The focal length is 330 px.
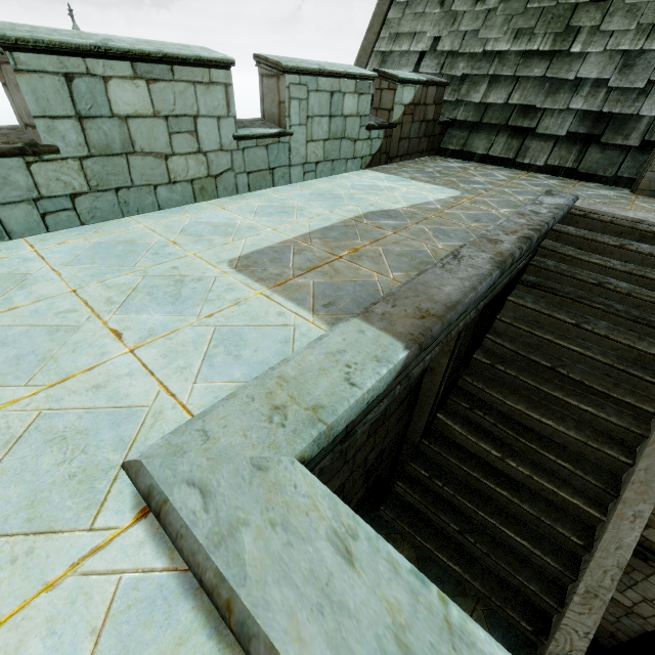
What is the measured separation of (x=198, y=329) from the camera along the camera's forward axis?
2350mm

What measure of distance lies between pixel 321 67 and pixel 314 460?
5.92m

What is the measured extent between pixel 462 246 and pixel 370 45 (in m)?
10.7

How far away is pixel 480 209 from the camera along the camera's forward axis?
16.9ft

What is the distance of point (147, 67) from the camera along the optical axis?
141 inches

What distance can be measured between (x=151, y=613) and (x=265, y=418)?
2.62ft

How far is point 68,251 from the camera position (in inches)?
127

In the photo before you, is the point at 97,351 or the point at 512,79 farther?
the point at 512,79

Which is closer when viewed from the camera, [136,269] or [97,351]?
[97,351]

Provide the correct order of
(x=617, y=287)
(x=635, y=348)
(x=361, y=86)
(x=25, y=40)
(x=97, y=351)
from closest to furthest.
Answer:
1. (x=97, y=351)
2. (x=25, y=40)
3. (x=635, y=348)
4. (x=617, y=287)
5. (x=361, y=86)

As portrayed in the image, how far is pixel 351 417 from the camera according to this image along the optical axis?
1.83m

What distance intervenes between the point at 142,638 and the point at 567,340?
580cm

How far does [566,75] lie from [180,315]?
10.3 meters

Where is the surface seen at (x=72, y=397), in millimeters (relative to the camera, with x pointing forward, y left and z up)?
(1806, 1408, -387)

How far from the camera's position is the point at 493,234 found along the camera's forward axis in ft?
13.1

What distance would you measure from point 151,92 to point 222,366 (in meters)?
3.62

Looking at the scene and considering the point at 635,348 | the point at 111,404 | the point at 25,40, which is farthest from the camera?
the point at 635,348

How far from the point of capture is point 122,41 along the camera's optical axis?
11.5ft

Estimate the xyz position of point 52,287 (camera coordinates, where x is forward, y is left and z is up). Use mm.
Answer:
(2697, 2263, 333)

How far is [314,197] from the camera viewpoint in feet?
17.1

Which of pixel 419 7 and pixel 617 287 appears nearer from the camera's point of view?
pixel 617 287

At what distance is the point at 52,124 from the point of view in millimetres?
3232

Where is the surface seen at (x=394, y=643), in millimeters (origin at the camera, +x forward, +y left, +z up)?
(1008, -206, -972)
